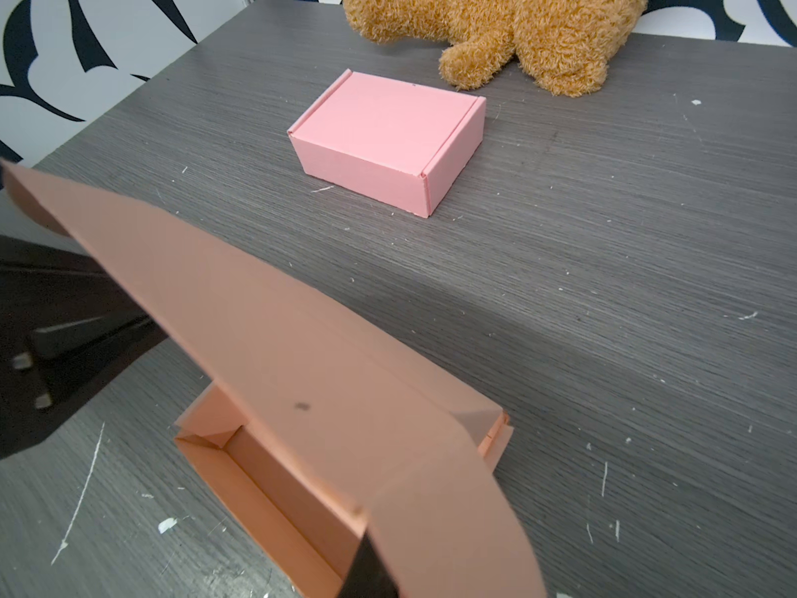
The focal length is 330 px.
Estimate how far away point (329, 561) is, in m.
0.19
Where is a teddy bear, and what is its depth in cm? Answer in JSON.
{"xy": [564, 38], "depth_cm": 30.7}
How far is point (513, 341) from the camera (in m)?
0.23
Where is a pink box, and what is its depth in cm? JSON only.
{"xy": [388, 138], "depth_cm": 28.6}
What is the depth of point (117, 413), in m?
0.25
